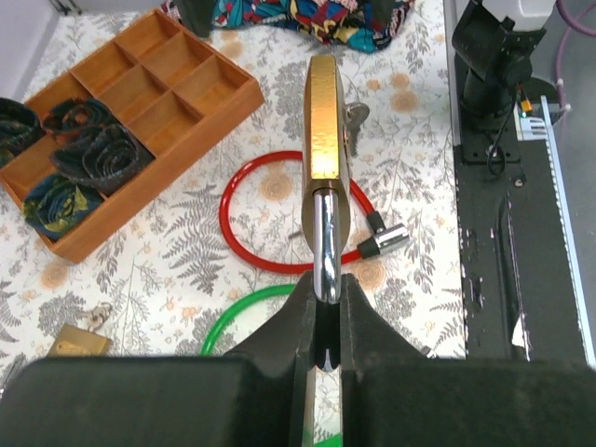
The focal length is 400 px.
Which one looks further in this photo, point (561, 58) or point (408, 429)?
point (561, 58)

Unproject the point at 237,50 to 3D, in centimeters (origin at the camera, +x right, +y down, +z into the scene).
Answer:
(-9.7, -28.6, 67.5)

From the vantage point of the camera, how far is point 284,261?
49.9 centimetres

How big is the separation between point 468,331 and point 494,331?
28 mm

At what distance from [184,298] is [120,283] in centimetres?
9.3

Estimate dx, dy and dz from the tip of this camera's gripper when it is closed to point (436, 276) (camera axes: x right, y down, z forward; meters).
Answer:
(0.149, 0.041, 0.304)

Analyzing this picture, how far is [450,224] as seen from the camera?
47.5 cm

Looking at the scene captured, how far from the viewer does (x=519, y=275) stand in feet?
1.407

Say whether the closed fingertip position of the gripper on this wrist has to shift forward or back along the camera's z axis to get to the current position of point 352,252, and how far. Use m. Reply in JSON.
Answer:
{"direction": "forward", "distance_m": 0.324}

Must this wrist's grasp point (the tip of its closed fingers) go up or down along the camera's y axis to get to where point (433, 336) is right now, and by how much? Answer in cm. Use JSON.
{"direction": "down", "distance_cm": 10.4}

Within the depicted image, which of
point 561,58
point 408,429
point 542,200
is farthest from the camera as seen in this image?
point 561,58

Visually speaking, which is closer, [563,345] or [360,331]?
[360,331]

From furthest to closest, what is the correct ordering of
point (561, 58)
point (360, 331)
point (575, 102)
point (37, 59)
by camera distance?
point (37, 59), point (561, 58), point (575, 102), point (360, 331)

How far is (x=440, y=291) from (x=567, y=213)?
0.183m

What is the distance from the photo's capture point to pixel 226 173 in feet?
1.879

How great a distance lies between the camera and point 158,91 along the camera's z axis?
0.654m

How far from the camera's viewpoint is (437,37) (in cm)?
60.4

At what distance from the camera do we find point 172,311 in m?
0.502

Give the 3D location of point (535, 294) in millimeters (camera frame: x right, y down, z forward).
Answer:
(262, 79, 417)

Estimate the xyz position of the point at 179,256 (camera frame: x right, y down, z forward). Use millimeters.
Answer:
(-151, 43, 532)

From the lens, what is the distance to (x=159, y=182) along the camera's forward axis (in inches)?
22.32

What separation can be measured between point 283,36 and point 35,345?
568 mm

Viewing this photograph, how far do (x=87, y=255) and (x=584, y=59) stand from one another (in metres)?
0.744

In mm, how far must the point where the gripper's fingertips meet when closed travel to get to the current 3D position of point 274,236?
371

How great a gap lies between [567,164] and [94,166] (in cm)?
61.8

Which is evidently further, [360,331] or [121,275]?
[121,275]

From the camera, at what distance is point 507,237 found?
1.483ft
